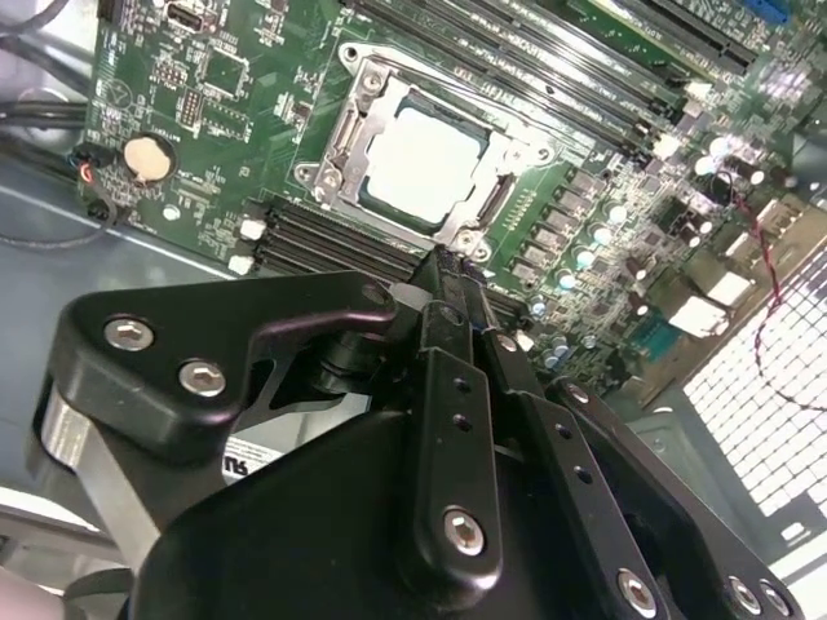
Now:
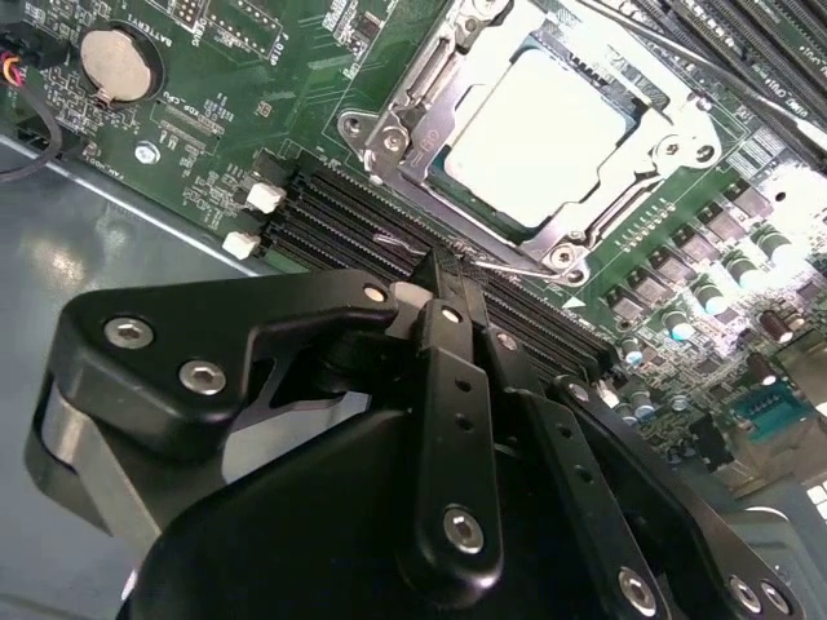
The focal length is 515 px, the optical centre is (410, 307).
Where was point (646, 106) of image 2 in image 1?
[491, 130]
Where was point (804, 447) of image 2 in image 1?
[681, 357]
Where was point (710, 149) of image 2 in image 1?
[545, 151]
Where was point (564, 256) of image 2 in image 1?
[466, 240]
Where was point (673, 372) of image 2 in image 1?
[577, 318]
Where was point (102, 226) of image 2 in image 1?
[146, 267]
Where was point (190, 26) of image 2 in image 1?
[191, 127]
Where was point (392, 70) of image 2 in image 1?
[322, 134]
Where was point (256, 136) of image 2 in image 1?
[242, 190]
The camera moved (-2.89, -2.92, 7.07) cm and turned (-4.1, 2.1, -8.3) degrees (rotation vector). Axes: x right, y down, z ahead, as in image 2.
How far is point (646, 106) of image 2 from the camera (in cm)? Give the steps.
Same point in image 1: (491, 130)
Lens distortion: small
With the camera's turn undone = (491, 130) rotated by (4.1, -2.1, 8.3) degrees = (502, 102)
Shift in x = 502 - 646 = -144 px
Pixels from centre = 502 - 410 = 92 px
Depth = (focal length * move right - pixels from centre * move ahead) / shift = (515 * (-2.89) - 92 * 7.07) / (-144) = (-1488.35 - 650.44) / (-144) = -2138.79 / (-144) = 14.9 cm
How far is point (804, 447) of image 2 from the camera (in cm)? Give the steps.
Same point in image 1: (681, 357)
Lens distortion: small
With the camera's turn undone = (681, 357) rotated by (4.1, -2.1, 8.3) degrees = (649, 356)
Shift in x = 649 - 804 = -155 px
Pixels from centre = 649 - 410 = 239 px
Depth = (focal length * move right - pixels from centre * move ahead) / shift = (515 * (-2.89) - 239 * 7.07) / (-155) = (-1488.35 - 1689.73) / (-155) = -3178.08 / (-155) = 20.5 cm
